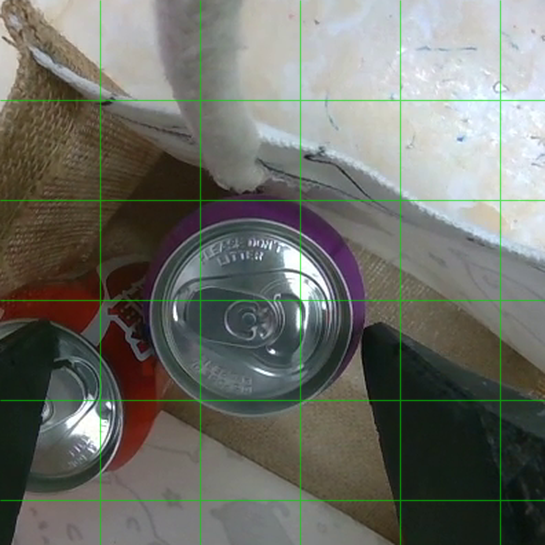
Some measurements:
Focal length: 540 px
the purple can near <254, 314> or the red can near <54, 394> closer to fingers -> purple can
